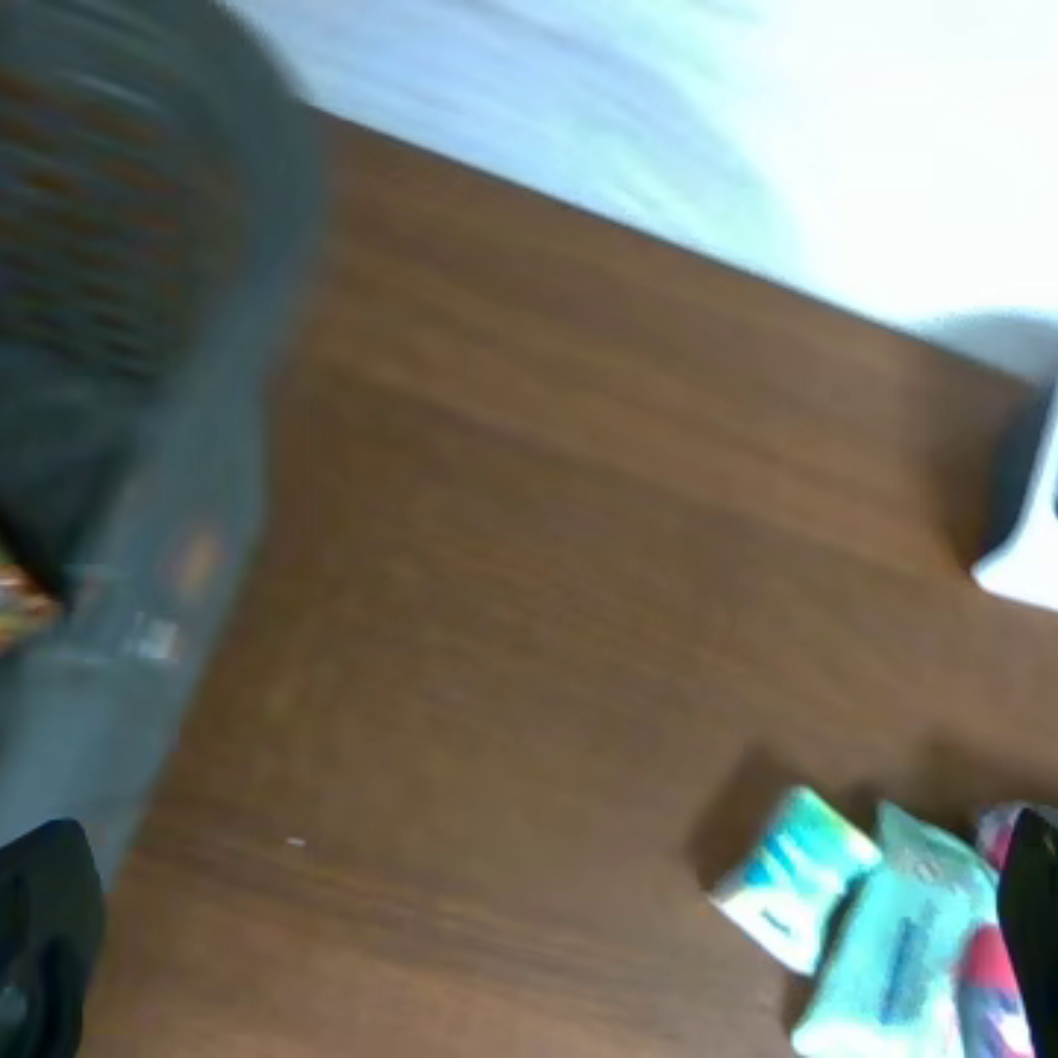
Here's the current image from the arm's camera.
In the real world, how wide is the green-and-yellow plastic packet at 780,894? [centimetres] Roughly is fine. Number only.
5
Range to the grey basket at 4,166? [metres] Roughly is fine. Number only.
0.32
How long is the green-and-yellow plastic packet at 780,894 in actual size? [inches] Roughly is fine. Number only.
3
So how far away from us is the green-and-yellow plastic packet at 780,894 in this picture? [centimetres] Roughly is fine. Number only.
46
